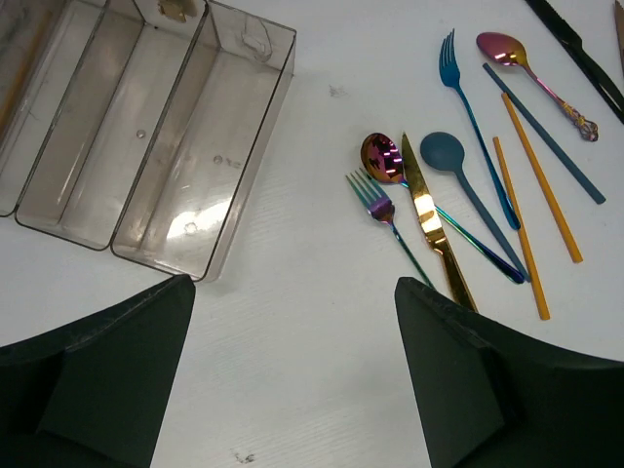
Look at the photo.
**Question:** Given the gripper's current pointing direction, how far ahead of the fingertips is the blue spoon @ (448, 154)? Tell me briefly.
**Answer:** 21.8 centimetres along the approach axis.

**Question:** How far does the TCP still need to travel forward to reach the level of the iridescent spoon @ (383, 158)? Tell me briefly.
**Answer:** About 19.9 centimetres.

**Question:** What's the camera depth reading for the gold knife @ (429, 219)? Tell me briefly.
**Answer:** Approximately 36.7 centimetres.

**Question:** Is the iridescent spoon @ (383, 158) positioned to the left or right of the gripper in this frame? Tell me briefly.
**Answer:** Right, judging by the image.

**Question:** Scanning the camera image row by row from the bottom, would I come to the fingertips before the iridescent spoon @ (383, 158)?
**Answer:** Yes.

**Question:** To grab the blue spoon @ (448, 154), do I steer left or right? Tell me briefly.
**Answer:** Right, no doubt.

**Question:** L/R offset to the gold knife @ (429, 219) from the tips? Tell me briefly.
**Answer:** From here, 12.1 centimetres to the right.

